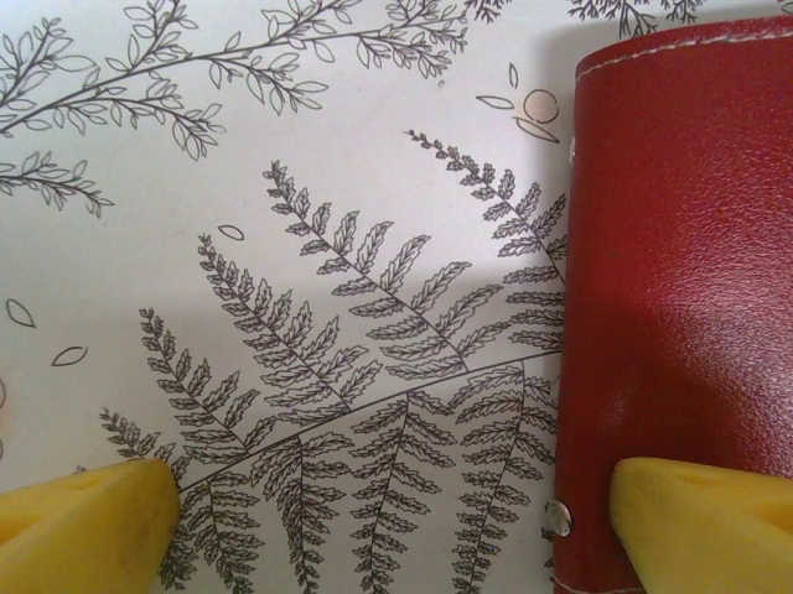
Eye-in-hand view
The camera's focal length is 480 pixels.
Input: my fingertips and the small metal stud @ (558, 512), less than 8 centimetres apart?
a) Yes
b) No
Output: a
